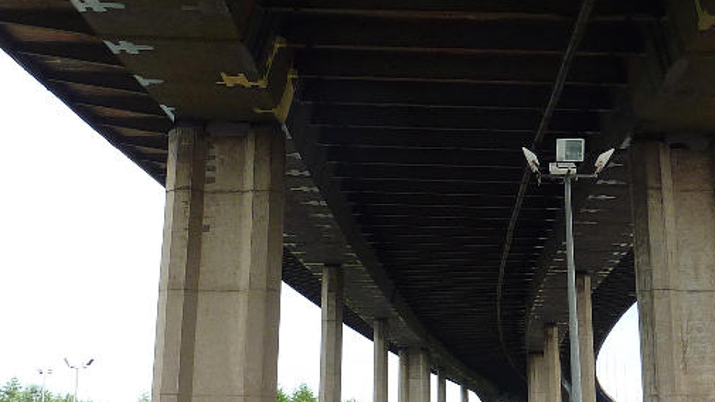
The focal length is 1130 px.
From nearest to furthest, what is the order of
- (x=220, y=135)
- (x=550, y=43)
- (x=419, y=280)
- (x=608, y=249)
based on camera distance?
(x=550, y=43)
(x=220, y=135)
(x=608, y=249)
(x=419, y=280)

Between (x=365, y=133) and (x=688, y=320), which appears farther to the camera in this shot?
(x=365, y=133)

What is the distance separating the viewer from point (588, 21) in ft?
72.3

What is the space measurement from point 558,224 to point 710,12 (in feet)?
82.8

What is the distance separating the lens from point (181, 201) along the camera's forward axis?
2801cm

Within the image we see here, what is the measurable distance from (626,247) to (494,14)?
94.1 ft

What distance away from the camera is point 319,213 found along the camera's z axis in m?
41.2

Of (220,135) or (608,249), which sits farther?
(608,249)

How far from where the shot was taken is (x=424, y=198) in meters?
42.0

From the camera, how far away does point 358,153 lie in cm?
3470

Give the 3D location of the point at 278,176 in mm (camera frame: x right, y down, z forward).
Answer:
(-1989, -642, 28745)

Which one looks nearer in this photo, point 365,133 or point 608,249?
point 365,133

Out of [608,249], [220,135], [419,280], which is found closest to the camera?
[220,135]

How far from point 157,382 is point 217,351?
152 cm

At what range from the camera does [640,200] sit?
2794 cm

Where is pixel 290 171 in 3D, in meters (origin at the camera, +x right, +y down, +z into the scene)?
(-2.00, -0.90, 34.50)

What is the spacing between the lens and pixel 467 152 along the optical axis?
114 feet

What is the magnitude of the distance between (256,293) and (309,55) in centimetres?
586

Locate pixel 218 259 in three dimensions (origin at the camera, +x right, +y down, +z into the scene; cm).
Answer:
(-333, 139, 2777)

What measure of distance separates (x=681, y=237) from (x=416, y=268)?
1308 inches

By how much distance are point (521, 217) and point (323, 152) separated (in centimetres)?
1326

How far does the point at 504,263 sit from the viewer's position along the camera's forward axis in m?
50.7

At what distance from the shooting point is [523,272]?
59.2 meters
